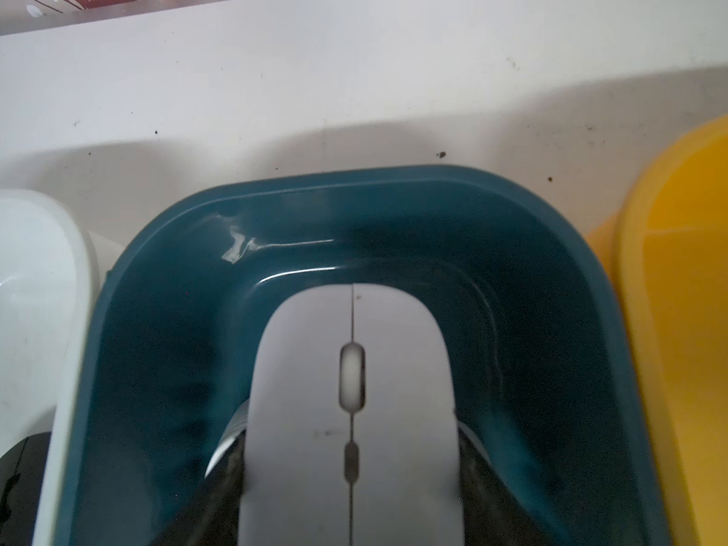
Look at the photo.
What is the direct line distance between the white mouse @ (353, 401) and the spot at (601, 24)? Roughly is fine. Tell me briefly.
roughly 0.23 m

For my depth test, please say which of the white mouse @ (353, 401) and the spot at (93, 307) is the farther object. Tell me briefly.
The spot at (93, 307) is more distant.

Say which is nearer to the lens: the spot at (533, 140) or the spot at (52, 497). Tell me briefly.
Closer: the spot at (52, 497)

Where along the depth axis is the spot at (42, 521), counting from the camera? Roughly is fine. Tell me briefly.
Around 0.09 m.

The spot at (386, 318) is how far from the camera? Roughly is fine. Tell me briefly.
Estimated at 0.09 m.

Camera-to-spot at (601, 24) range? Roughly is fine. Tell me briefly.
Maybe 0.18 m.

